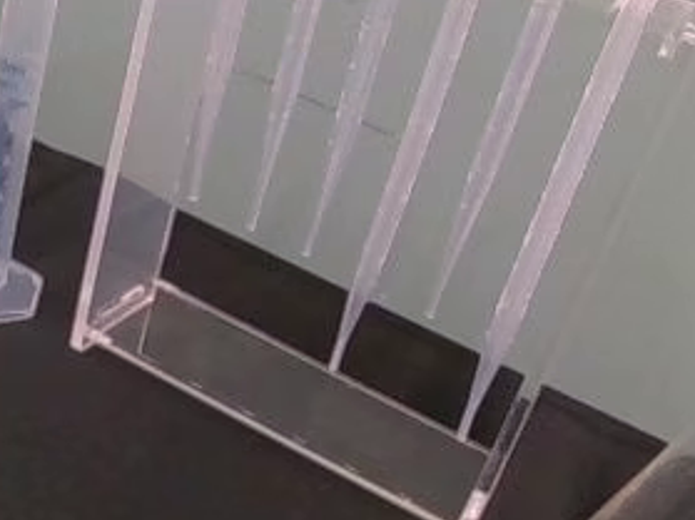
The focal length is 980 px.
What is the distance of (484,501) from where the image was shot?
0.32 m

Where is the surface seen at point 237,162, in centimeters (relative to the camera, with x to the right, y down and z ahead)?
(-7.9, -7.1, 71.7)

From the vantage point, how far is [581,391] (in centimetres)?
70.8

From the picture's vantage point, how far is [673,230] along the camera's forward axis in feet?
2.08

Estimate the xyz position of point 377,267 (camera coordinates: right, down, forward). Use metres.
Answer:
(0.010, 0.002, 0.324)

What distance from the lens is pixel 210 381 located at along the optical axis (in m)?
0.35

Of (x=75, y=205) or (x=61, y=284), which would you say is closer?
(x=61, y=284)

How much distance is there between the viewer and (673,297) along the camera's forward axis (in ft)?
2.14

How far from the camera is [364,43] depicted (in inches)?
11.65

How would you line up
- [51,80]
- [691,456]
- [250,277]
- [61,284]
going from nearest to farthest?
[691,456]
[61,284]
[250,277]
[51,80]

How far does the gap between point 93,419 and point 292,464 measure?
67mm

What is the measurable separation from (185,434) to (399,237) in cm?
37.5

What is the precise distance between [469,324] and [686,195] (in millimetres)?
177

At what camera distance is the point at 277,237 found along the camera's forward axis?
0.72 m

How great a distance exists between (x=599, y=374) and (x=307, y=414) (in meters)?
0.40

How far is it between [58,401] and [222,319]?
2.90 inches

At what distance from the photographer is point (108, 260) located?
0.34 metres

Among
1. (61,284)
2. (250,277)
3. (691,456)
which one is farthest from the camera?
(250,277)

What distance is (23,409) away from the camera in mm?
324

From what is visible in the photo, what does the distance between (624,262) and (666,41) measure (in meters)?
0.40

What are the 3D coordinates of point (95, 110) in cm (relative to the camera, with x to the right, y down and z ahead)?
(-19.9, -11.9, 79.1)
